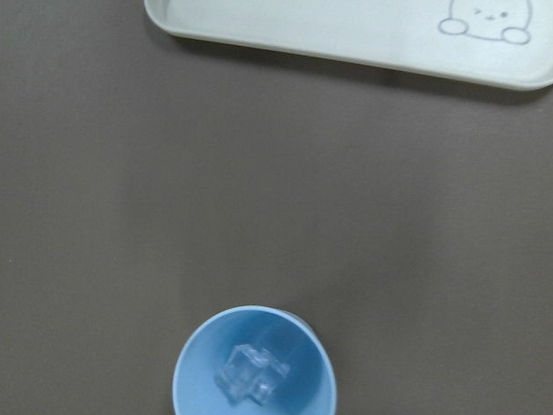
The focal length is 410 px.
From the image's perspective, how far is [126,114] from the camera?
0.309 meters

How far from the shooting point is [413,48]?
28.4cm

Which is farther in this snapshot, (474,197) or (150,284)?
(150,284)

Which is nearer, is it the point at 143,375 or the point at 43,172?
the point at 143,375

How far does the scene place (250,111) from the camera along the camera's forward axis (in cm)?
29.6

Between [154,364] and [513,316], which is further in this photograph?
[154,364]

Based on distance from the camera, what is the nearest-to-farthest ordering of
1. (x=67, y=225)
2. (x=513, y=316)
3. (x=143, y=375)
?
(x=513, y=316) → (x=143, y=375) → (x=67, y=225)

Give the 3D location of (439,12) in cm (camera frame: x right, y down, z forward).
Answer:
(11.4, -13.6, 28.5)

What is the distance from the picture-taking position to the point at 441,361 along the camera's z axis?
0.255 meters

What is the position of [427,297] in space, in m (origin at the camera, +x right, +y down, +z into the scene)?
(0.097, 0.058, 0.262)

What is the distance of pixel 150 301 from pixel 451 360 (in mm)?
201

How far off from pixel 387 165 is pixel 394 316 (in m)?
0.100

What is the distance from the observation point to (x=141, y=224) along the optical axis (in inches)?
11.62

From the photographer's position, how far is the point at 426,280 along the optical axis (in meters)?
0.263

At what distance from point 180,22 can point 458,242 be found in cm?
25.7

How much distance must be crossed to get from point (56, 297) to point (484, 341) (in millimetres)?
292

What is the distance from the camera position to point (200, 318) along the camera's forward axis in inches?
11.02

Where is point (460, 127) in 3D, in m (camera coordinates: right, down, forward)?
(0.123, -0.053, 0.274)

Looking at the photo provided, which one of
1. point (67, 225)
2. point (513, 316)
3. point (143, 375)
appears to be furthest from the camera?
point (67, 225)

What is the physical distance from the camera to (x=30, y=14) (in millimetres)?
335

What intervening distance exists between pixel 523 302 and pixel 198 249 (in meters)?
0.212

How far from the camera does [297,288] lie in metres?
0.274
